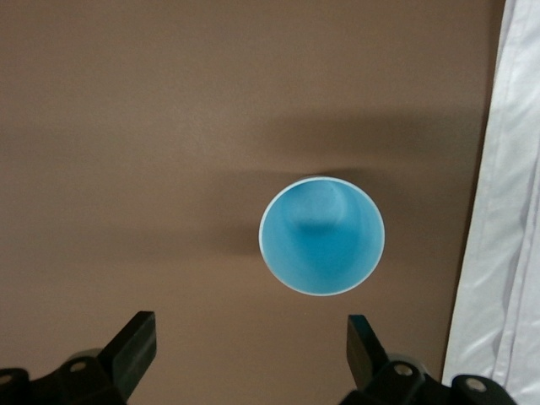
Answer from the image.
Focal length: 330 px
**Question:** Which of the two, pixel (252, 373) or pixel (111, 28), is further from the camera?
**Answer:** pixel (252, 373)

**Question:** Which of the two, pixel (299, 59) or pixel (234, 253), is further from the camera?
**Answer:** pixel (234, 253)

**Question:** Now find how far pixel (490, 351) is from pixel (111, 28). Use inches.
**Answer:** 16.9

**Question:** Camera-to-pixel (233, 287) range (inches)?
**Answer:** 11.9

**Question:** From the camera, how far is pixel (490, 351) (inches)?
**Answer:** 11.7

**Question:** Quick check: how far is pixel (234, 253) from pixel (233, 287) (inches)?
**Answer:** 1.3

